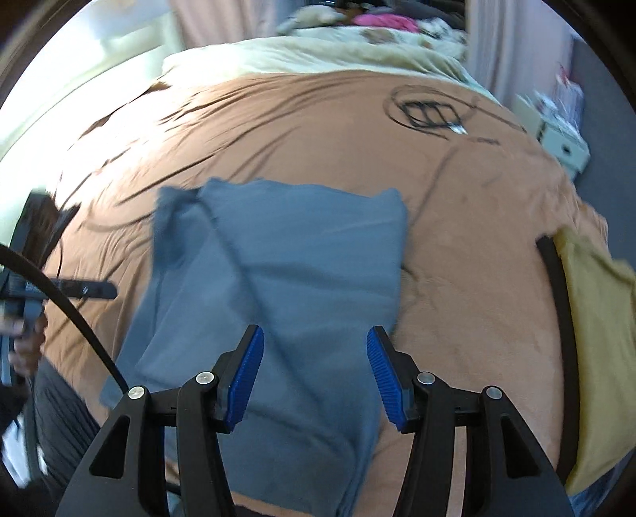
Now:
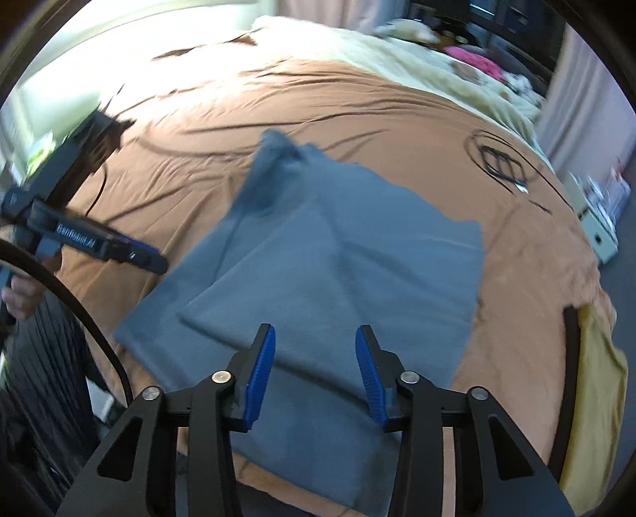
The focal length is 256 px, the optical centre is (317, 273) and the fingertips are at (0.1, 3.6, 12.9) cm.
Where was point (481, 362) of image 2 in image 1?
[429, 342]
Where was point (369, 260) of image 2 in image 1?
[272, 276]
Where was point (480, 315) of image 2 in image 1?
[417, 290]
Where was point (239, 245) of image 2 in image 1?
[165, 301]
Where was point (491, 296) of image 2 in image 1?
[431, 263]
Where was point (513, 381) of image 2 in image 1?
[482, 350]
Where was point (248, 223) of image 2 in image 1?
[168, 278]
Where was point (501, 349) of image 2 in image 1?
[456, 318]
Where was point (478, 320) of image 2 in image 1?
[416, 296]
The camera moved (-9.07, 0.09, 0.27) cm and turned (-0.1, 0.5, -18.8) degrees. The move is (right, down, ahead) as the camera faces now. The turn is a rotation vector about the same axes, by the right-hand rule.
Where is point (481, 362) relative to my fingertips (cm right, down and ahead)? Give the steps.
In image 1: (429, 342)
Lens distortion: too large to triangulate
Estimated depth ≈ 21.4 cm
Right of the camera ≈ 17.1 cm
Down from the camera ≈ 9.2 cm
From the fingertips = (right, down, depth) − fingertips = (17.1, 9.2, 21.4) − (0.1, 3.6, 12.9) = (17.0, 5.6, 8.5) cm
Between the fingers? no
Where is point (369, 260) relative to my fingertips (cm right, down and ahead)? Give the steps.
In image 1: (272, 276)
Lens distortion: small
Corrected for the turn = (272, 276) rotated by (0.1, -0.5, 18.8) degrees = (271, 261)
Parallax in x = 271 − 369 = -98 px
Pixels from centre = 271 − 317 = -46 px
Depth = (focal length × move right − pixels from centre × move ahead) ÷ parallax = (256 × (-9.07) − (-46) × 0.27) ÷ (-98) = (-2321.92 − (-12.42)) ÷ (-98) = -2309.5 ÷ (-98) = 23.6 cm
Right of the camera = (x − centre x) × depth ÷ focal length = (369 − 317) × 23.6 ÷ 256 = 4.8 cm
Down from the camera = (y − centre y) × depth ÷ focal length = (260 − 273) × 23.6 ÷ 256 = -1.2 cm
From the fingertips = (right, down, depth) − fingertips = (4.8, -1.2, 23.6) − (0.1, 3.6, 12.9) = (4.7, -4.8, 10.7) cm
Between the fingers? no
